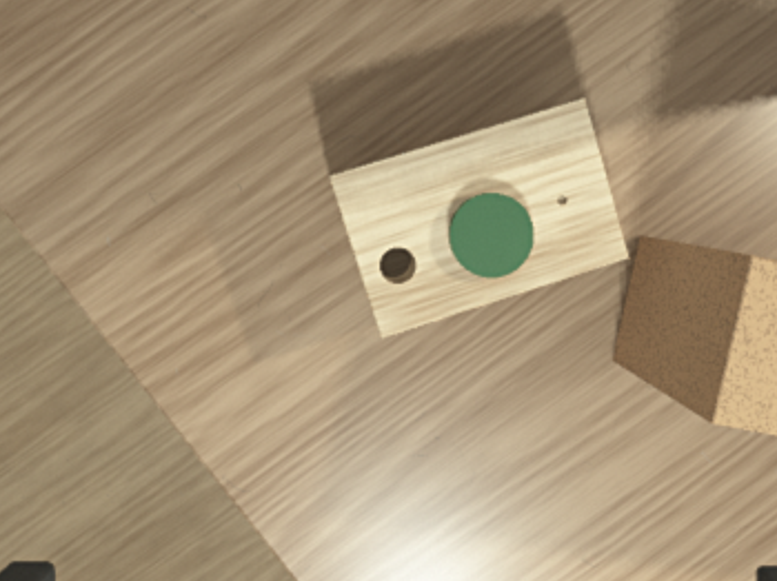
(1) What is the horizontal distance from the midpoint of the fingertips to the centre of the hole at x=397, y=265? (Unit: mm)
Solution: ~32 mm
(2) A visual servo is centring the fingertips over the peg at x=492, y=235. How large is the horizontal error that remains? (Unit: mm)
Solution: ~77 mm
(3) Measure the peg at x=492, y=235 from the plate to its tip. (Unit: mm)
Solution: ~8 mm
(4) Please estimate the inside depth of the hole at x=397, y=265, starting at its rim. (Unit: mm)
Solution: ~32 mm
